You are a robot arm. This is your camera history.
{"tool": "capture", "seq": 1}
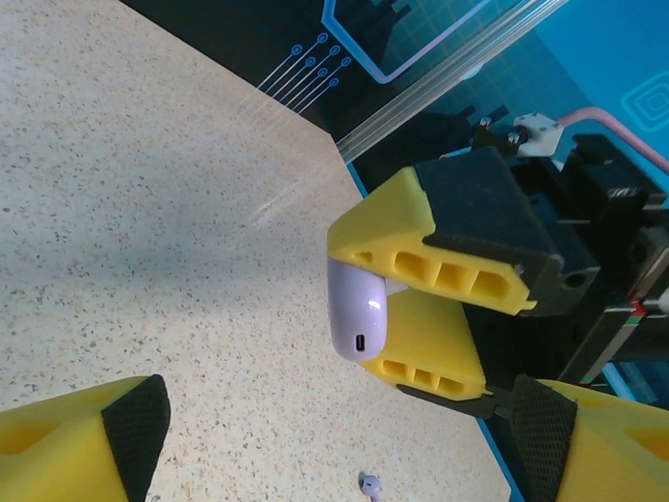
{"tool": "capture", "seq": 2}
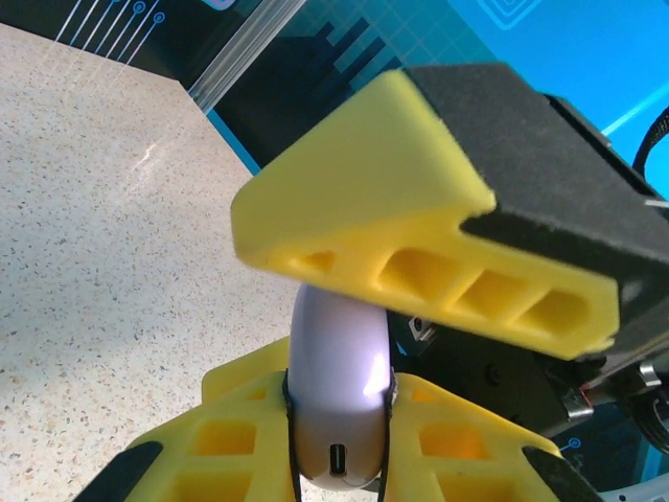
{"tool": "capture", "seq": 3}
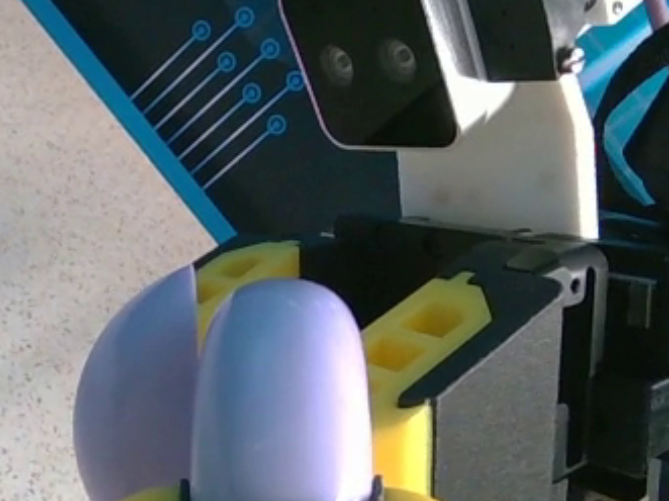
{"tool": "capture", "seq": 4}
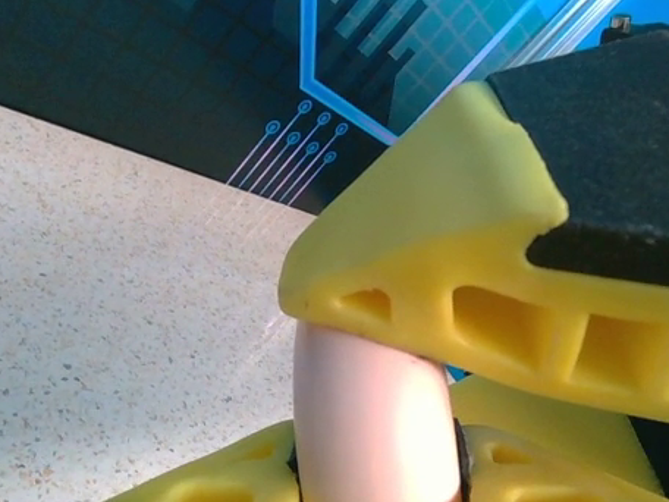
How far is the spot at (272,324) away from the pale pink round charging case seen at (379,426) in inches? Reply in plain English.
roughly 17 inches

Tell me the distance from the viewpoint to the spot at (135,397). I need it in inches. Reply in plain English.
Roughly 13 inches.

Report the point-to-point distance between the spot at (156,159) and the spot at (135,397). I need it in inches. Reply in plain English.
Roughly 12 inches in a straight line.

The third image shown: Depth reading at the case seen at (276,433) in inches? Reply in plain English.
Looks like 3 inches.

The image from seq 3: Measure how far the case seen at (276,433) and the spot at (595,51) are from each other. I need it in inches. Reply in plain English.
Around 25 inches.

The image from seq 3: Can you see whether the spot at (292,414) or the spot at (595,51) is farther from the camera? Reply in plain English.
It's the spot at (595,51).

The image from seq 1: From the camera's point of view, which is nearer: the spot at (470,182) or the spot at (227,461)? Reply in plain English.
It looks like the spot at (470,182) is nearer.

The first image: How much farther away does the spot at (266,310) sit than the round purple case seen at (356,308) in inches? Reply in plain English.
9 inches farther.

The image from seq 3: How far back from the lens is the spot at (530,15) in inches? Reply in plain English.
I'd estimate 6 inches.

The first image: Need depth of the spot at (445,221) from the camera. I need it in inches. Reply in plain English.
Approximately 5 inches.

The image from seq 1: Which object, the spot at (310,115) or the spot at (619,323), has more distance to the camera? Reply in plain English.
The spot at (310,115) sits farther back.

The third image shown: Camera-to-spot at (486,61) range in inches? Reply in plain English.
Its depth is about 7 inches.

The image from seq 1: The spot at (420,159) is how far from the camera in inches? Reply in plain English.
Approximately 32 inches.

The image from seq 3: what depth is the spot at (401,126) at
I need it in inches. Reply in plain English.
The depth is 7 inches.

